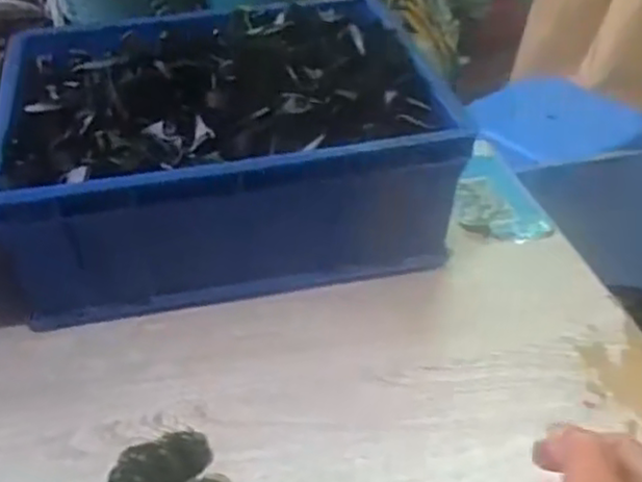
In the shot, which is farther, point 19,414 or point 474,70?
point 474,70

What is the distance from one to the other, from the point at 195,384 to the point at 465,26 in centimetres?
207.9

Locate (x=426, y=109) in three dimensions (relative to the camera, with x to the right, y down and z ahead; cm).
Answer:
(7.7, -9.6, 53.6)

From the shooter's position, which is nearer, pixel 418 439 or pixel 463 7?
pixel 418 439

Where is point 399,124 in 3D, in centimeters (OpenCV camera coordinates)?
(5.6, -8.4, 52.7)

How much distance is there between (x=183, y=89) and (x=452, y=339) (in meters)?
0.285

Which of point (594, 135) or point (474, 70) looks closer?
point (594, 135)

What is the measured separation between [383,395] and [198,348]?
14.3 cm

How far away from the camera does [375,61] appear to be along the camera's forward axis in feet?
1.898

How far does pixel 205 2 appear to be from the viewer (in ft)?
5.404

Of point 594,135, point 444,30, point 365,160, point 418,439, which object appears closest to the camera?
point 418,439

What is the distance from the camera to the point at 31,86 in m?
0.579

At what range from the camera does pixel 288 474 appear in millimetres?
439

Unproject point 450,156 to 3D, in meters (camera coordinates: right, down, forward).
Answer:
(0.091, -0.060, 0.516)

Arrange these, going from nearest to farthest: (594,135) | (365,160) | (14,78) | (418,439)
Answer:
(418,439)
(365,160)
(14,78)
(594,135)

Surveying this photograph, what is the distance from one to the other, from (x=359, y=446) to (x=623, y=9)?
4.596ft

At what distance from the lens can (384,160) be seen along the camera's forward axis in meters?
0.518

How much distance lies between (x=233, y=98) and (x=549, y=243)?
0.284 meters

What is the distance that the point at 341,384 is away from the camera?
1.615 ft

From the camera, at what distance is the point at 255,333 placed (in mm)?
544

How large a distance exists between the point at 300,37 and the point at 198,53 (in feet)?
0.291

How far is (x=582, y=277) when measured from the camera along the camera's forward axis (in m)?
0.572

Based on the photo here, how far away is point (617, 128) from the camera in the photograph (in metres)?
1.337
